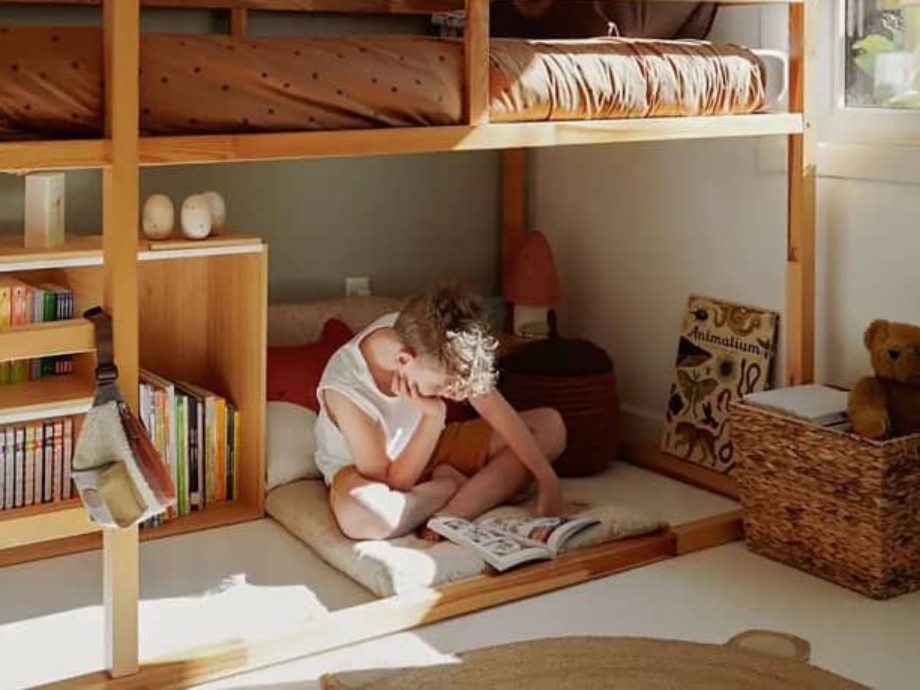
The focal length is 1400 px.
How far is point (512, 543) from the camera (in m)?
2.934
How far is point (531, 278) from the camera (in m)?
3.883
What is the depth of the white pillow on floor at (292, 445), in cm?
333.4
